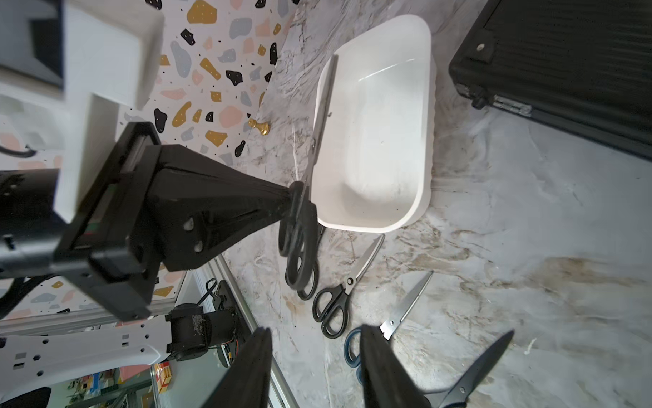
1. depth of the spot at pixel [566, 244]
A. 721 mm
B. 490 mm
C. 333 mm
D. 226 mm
D. 226 mm
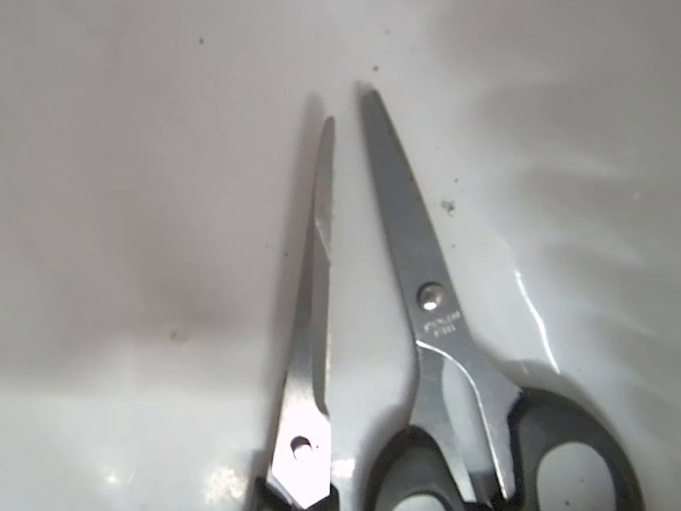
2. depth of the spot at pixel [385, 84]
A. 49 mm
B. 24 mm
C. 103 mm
C. 103 mm
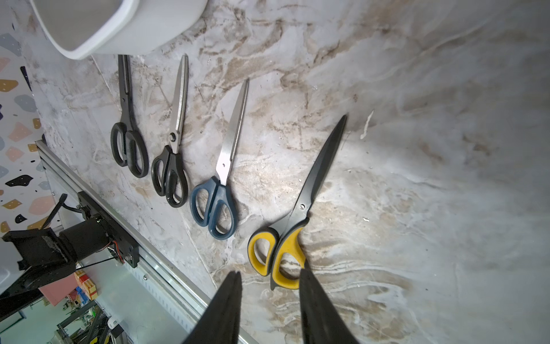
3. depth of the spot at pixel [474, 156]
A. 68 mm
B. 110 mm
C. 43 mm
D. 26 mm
B. 110 mm
